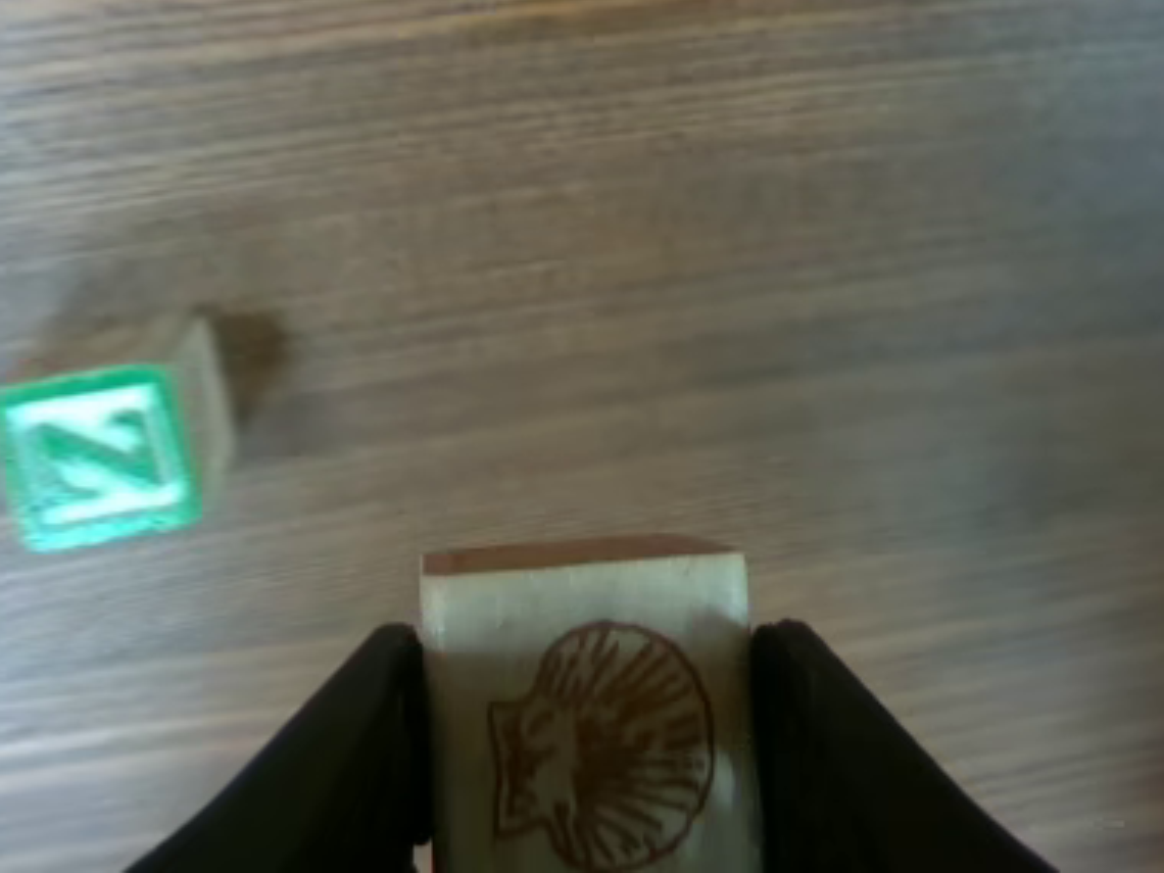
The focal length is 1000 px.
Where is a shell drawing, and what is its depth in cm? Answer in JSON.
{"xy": [604, 739], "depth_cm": 8.8}
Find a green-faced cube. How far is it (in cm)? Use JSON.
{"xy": [114, 430], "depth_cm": 16.1}
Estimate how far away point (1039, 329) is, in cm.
21.8
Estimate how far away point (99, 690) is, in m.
0.21
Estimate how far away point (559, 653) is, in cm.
8.9
